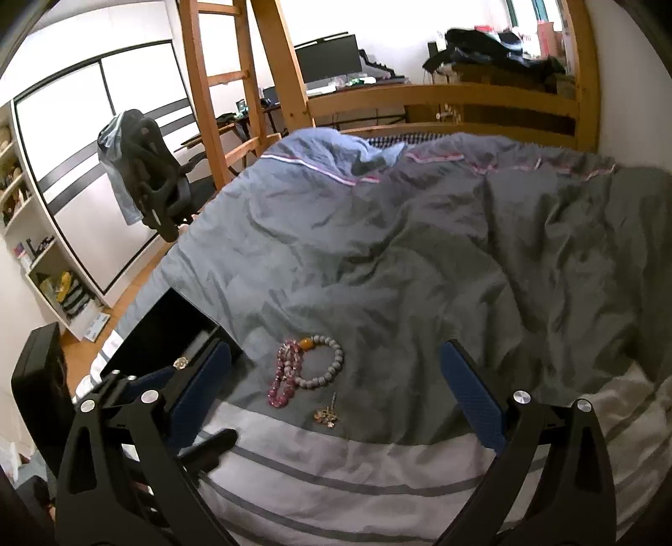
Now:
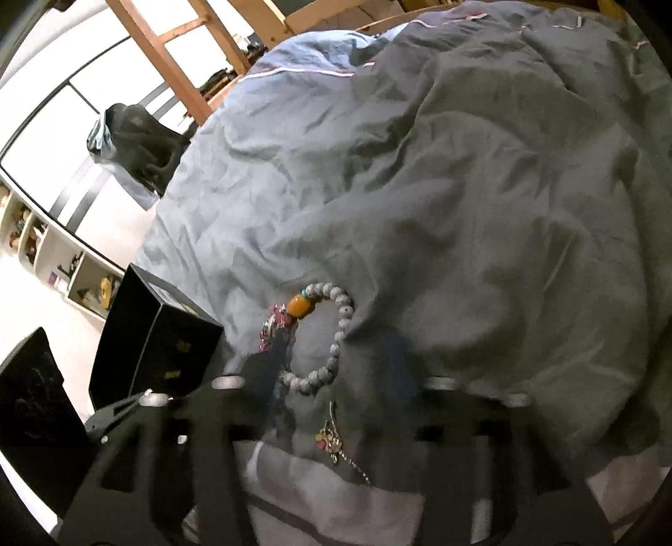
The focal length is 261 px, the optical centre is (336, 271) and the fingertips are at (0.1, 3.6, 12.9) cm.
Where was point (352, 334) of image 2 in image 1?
[342, 364]
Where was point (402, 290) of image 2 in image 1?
[370, 345]
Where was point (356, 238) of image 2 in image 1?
[346, 315]
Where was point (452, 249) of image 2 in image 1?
[395, 327]
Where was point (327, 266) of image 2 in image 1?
[327, 326]
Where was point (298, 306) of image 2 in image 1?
[306, 344]
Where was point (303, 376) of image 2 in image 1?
[308, 379]
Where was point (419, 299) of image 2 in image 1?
[377, 349]
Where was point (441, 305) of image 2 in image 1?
[387, 353]
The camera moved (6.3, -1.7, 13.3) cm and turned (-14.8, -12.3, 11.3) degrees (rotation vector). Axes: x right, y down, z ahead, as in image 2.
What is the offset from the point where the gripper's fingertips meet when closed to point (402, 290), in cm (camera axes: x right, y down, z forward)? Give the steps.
Match in image 1: (370, 345)
Lens distortion: too large to triangulate
Depth: about 12.8 cm
Right of the camera = (x - centre x) * depth / focal length = (402 - 336) * 12.8 / 261 = 3.2 cm
Down from the camera = (y - centre y) * depth / focal length = (290 - 271) * 12.8 / 261 = 0.9 cm
Offset = (right, down, depth) - fingertips = (3.2, 0.9, 12.8) - (0.1, 3.6, 12.9) = (3.1, -2.7, -0.1) cm
If I closed now, would that point be between the fingertips? no
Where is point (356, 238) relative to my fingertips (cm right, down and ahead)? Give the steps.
Match in image 1: (346, 315)
Lens distortion: small
Without the rotation = (346, 315) rotated by (14.8, 12.3, -11.3) degrees = (405, 239)
Disparity in x = 405 - 356 = 49 px
Pixels from centre = 405 - 336 = 69 px
Depth = (focal length * move right - pixels from centre * move ahead) / disparity = (261 * 6.3 - 69 * 13.3) / 49 = (1644.3 - 917.7) / 49 = 726.6 / 49 = 14.8 cm
Right of the camera = (x - centre x) * depth / focal length = (356 - 336) * 14.8 / 261 = 1.1 cm
Down from the camera = (y - centre y) * depth / focal length = (238 - 271) * 14.8 / 261 = -1.9 cm
Offset = (right, down, depth) - fingertips = (1.1, -1.9, 14.8) - (0.1, 3.6, 12.9) = (1.0, -5.5, 1.9) cm
If I closed now, would that point be between the fingertips? no
